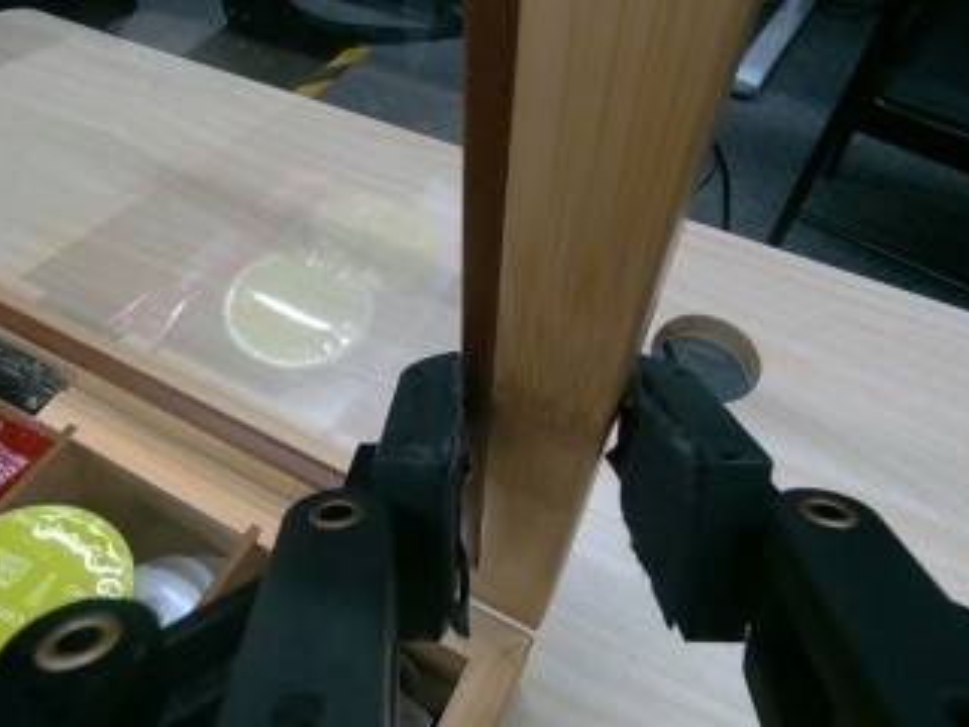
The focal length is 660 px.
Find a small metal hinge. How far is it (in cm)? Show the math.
Location: (10, 374)
Edge pixels: (4, 398), (26, 354)
Apparent span = sqrt((26 - 4)^2 + (398 - 354)^2) = 49 px
Physical span ≈ 1.5 cm
Distance = focal length * physical span / apparent span = 660 * 1.5 / 49 = 20.2 cm
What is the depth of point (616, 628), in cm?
23.6
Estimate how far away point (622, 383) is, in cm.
8.5
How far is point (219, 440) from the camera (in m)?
0.18
